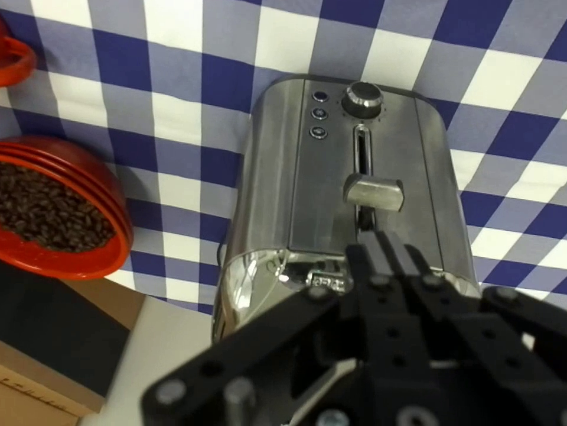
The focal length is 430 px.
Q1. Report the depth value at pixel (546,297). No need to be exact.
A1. about 0.49 metres

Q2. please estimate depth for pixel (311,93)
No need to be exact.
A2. about 0.30 metres

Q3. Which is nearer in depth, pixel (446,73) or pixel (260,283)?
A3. pixel (260,283)

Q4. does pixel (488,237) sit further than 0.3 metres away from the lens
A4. yes

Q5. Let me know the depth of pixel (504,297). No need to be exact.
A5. about 0.12 metres

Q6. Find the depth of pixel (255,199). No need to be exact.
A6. about 0.25 metres

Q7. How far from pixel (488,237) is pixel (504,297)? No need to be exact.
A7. about 0.34 metres

